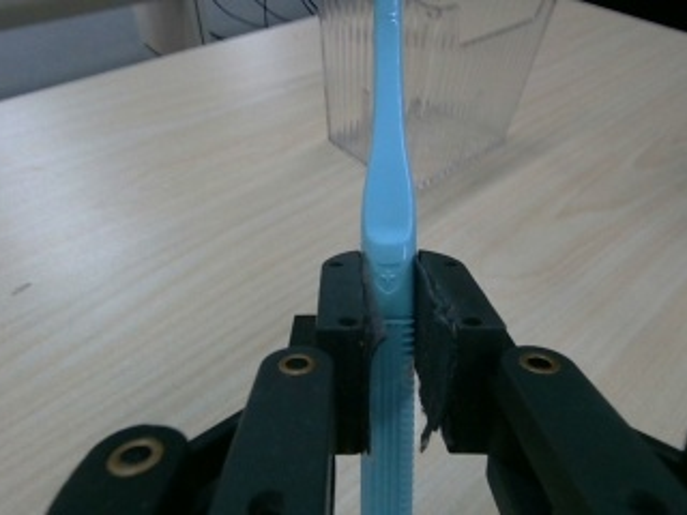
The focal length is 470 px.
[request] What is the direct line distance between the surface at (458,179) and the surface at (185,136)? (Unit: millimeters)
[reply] 184 millimeters
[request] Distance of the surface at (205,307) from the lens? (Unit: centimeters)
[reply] 21.7 centimeters
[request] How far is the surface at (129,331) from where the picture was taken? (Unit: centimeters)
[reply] 20.7 centimeters
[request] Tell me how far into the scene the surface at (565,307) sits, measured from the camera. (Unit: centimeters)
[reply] 22.2 centimeters
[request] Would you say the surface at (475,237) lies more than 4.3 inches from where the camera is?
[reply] Yes
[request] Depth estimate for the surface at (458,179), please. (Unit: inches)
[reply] 11.5 inches
